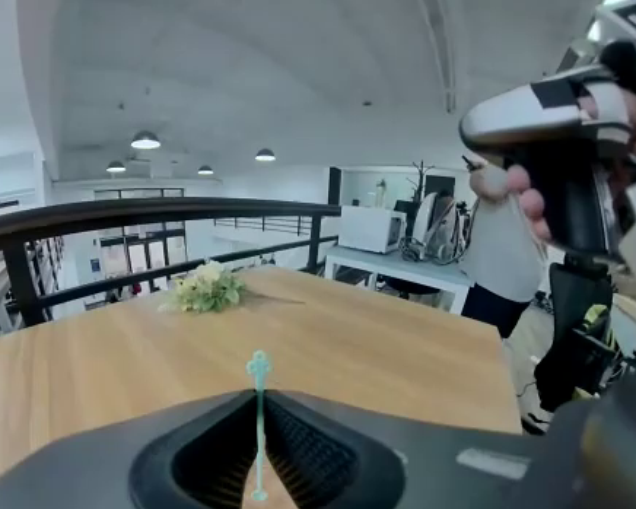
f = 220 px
viewer distance to the railing seen at (145,213): 0.52m
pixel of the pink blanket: Not found
